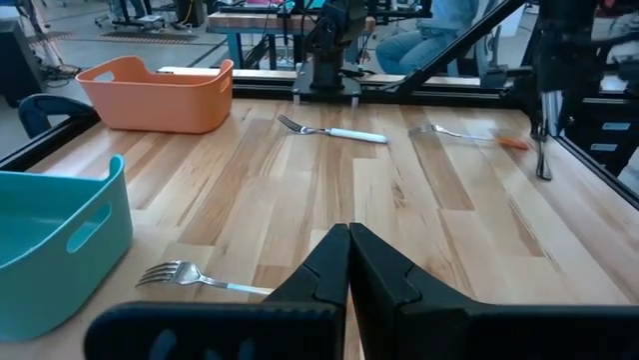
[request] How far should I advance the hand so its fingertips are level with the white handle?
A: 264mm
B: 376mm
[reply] B
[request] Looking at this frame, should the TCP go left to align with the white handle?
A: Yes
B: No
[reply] B
